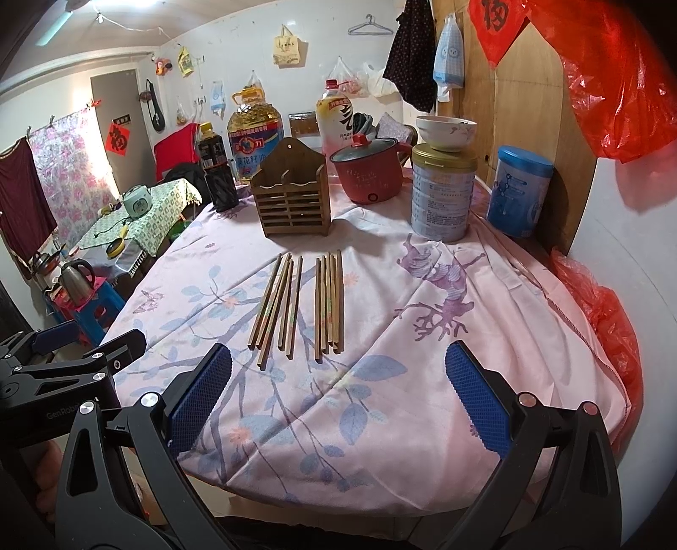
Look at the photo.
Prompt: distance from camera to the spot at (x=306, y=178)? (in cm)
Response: 51.2cm

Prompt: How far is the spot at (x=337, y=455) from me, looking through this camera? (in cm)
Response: 21.0cm

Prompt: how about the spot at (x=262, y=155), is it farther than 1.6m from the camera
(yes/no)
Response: no

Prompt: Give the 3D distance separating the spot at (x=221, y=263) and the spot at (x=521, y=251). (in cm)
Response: 60.0cm

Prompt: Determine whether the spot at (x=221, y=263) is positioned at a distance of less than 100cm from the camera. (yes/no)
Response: yes

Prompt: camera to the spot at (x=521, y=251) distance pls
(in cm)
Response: 41.8cm

